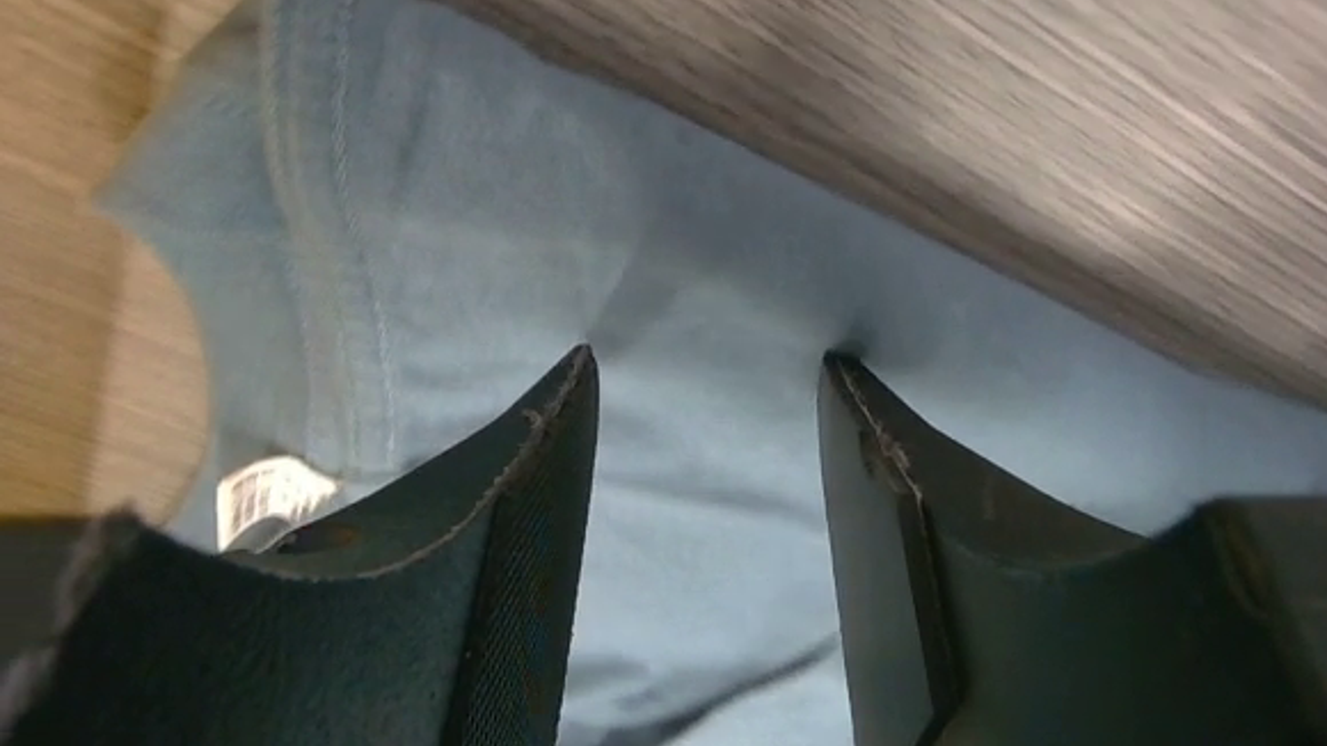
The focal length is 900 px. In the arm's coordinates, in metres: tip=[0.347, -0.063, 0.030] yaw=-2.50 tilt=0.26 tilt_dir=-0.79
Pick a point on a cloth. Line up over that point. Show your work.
Cloth: at (399, 209)
Spot straight below the gripper: (717, 318)
Error right in the picture ≈ -0.053 m
Error up in the picture ≈ 0.021 m
Picture right, in the arm's axes = (cos(yaw), sin(yaw)) = (cos(-2.50), sin(-2.50)) = (-0.801, -0.598)
Picture up, in the arm's axes = (-sin(yaw), cos(yaw)) = (0.598, -0.801)
Move = error right · picture right + error up · picture up = -0.053 · (-0.801, -0.598) + 0.021 · (0.598, -0.801) = (0.055, 0.015) m
Target = tip + move = (0.347, -0.063) + (0.055, 0.015) = (0.402, -0.048) m
Distance to move = √(0.055² + 0.015²) = 0.057 m
Lined up before the move (within 0.02 m)? 0.057 ≥ 0.02, so no
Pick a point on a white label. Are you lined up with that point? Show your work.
White label: at (282, 486)
Spot straight below the gripper: (717, 318)
Error right in the picture ≈ -0.094 m
Error up in the picture ≈ -0.053 m
Picture right, in the arm's axes = (cos(yaw), sin(yaw)) = (cos(-2.50), sin(-2.50)) = (-0.801, -0.598)
Picture up, in the arm's axes = (-sin(yaw), cos(yaw)) = (0.598, -0.801)
Move = error right · picture right + error up · picture up = -0.094 · (-0.801, -0.598) + (-0.053) · (0.598, -0.801) = (0.044, 0.099) m
Target = tip + move = (0.347, -0.063) + (0.044, 0.099) = (0.391, 0.036) m
Distance to move = √(0.044² + 0.099²) = 0.108 m
Lined up (within 0.02 m)? 0.108 ≥ 0.02, so no
